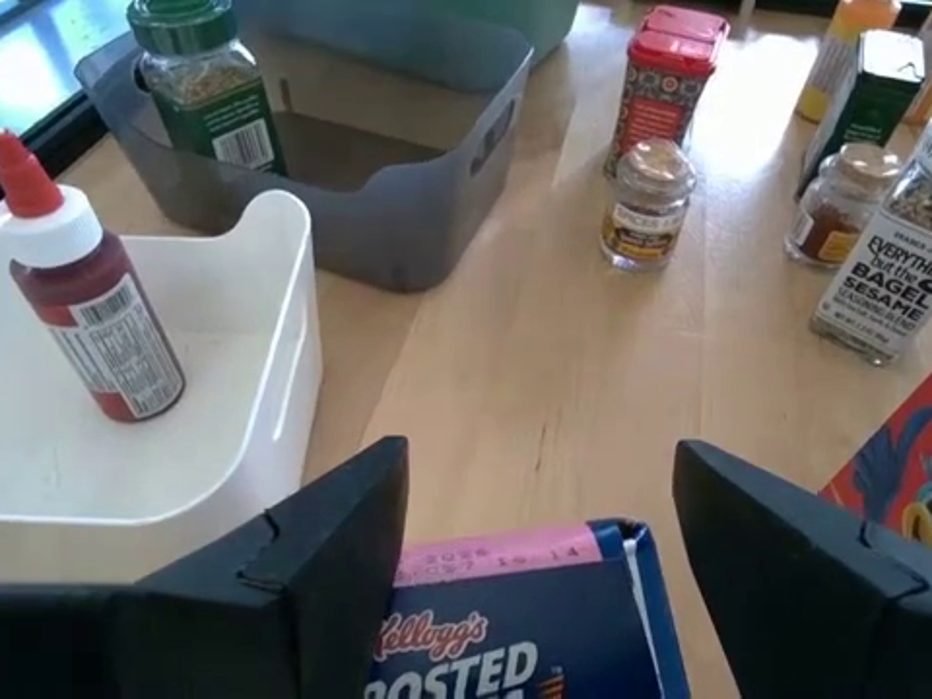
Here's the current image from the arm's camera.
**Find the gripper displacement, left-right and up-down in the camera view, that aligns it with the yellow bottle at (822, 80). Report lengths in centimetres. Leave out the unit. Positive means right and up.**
(22.2, 8.7)

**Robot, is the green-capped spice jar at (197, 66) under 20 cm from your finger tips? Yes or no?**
No.

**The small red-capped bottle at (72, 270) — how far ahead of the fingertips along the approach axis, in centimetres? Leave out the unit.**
10.6

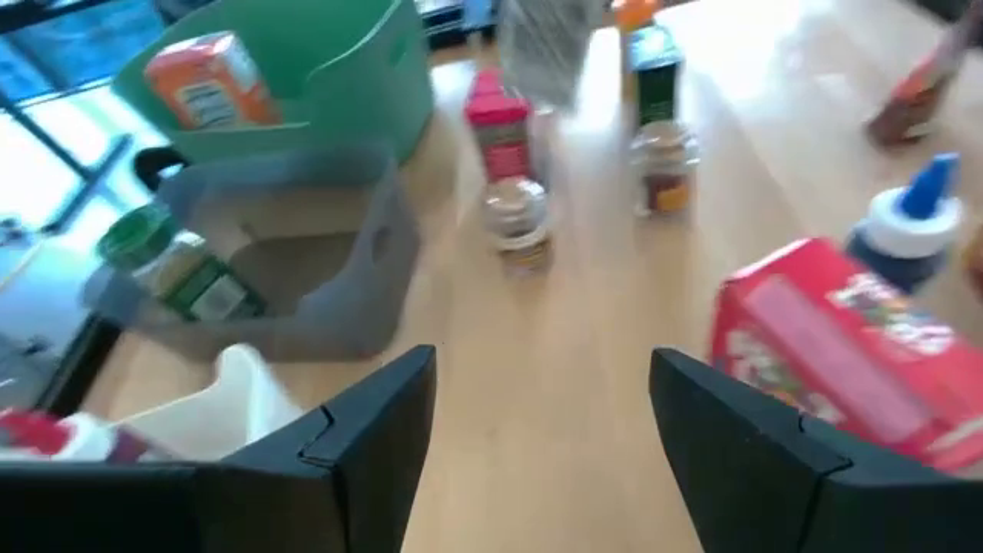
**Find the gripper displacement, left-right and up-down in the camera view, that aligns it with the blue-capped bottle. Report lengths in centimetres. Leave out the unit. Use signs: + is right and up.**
(15.0, 0.5)

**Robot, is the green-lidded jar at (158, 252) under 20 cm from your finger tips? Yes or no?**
No.

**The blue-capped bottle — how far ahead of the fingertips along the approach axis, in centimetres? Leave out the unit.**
9.2

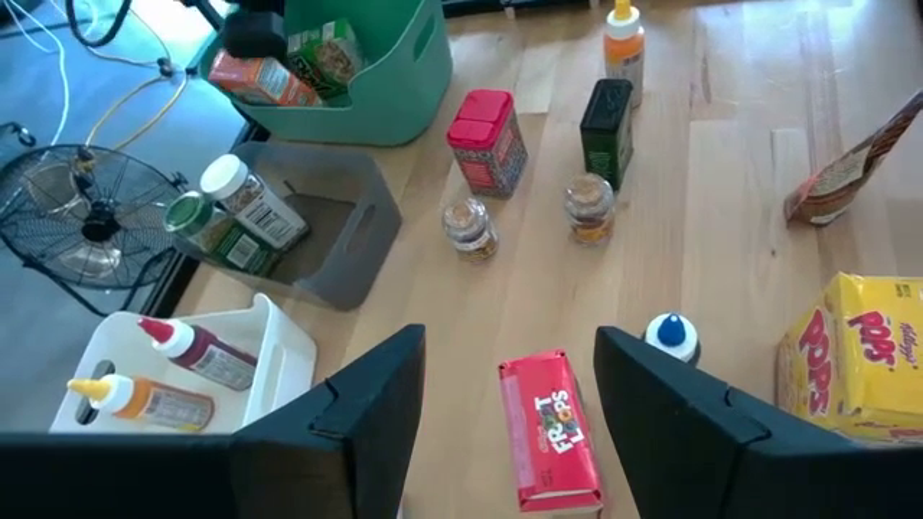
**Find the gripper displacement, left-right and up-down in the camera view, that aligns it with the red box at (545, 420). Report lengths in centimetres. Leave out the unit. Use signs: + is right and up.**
(2.9, -9.6)

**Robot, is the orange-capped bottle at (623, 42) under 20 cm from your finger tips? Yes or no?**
No.

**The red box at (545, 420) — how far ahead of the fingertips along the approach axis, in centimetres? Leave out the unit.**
9.4

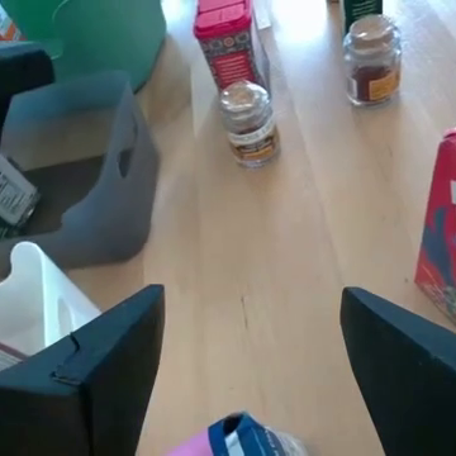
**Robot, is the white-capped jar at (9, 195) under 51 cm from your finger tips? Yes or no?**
Yes.

